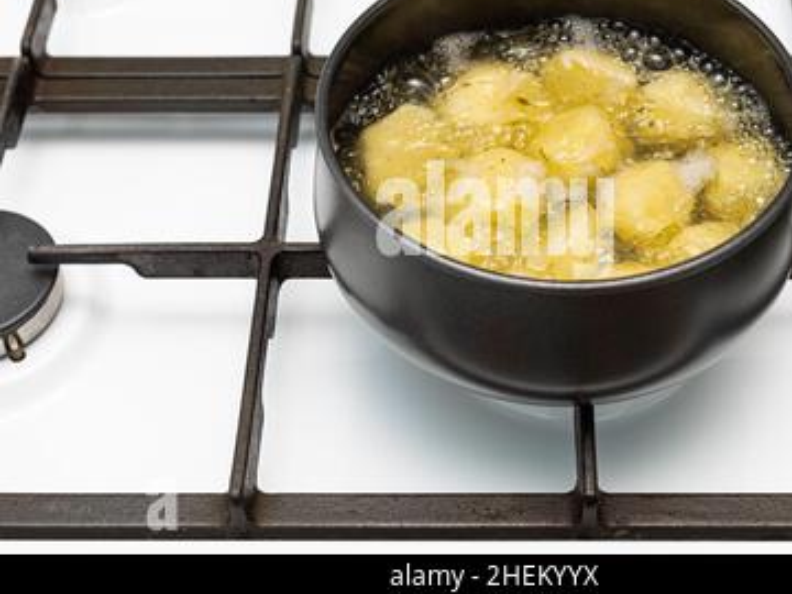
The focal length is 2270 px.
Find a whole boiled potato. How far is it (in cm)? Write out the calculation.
Position in the image: (491, 106)
Edges: (443, 117), (544, 93)
Apparent size = sqrt((544 - 443)^2 + (117 - 93)^2) = 104 px
Actual size ≈ 4.3 cm
Depth = focal length * actual size / apparent size = 2270 * 4.3 / 104 = 93.9 cm
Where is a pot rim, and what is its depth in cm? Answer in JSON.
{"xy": [575, 287], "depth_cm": 82.4}
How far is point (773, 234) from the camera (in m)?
0.854
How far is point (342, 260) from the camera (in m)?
0.881
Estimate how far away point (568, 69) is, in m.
0.951
